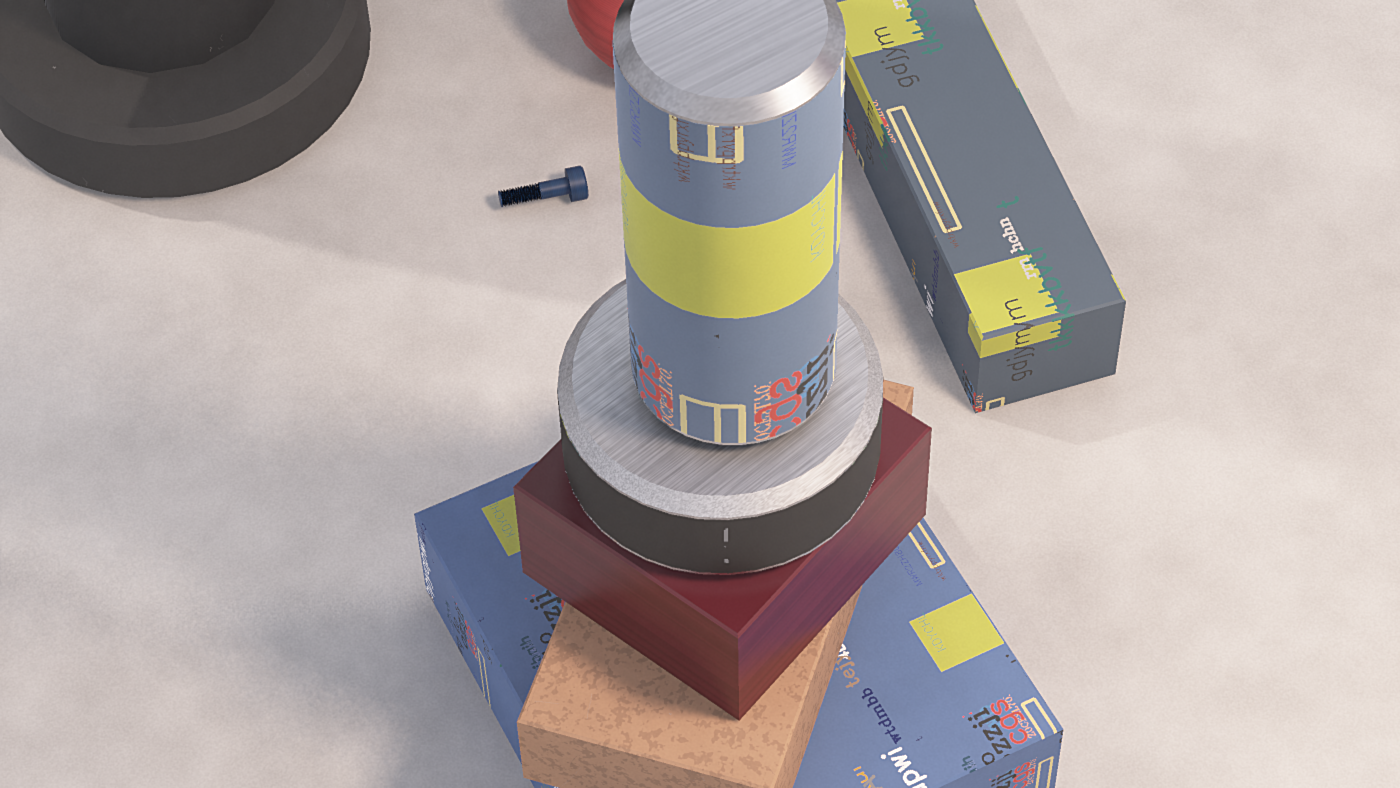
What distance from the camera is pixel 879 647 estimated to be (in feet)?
3.063

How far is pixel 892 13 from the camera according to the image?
1078 mm

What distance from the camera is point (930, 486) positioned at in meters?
1.017

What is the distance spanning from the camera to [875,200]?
42.67 inches

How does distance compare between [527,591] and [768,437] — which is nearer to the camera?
[768,437]

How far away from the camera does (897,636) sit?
936 mm

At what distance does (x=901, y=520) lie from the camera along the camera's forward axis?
2.969ft

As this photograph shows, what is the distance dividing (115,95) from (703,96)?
390mm

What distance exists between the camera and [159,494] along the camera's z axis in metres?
1.021

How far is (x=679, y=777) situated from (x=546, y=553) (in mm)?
70

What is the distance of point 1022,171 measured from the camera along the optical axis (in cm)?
103.8

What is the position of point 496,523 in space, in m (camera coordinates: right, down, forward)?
(-0.059, 0.038, 0.960)

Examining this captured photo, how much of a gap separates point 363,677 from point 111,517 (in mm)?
100

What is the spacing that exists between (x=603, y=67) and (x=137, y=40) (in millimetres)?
160

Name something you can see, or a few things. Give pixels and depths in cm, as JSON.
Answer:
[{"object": "bolt", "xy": [549, 189], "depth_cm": 107.9}]

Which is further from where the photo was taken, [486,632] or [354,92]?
[354,92]

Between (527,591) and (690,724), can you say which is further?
(527,591)

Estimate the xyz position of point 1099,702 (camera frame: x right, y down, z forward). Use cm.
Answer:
(11.8, 9.1, 97.2)
